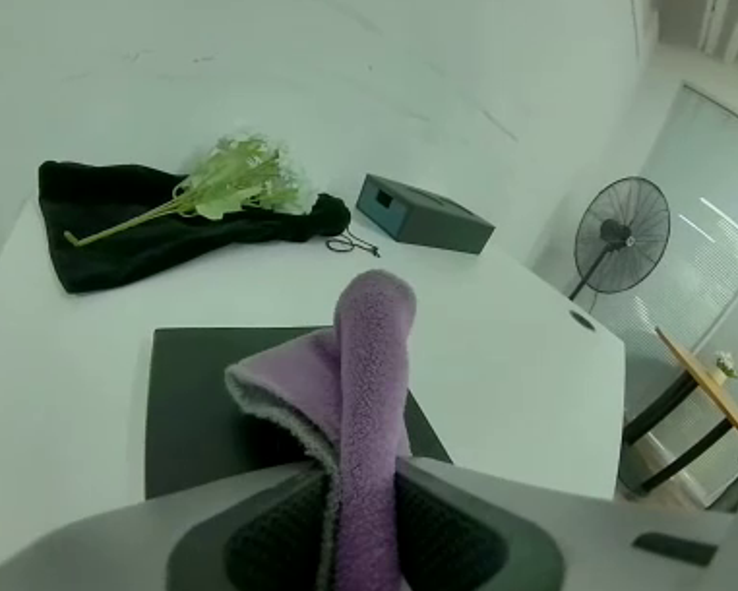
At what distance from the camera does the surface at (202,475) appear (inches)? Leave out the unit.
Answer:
3.8
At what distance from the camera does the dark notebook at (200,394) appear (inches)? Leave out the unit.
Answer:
5.0
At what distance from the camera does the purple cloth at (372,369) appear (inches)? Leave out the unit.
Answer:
4.2
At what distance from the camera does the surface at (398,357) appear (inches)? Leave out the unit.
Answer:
4.4
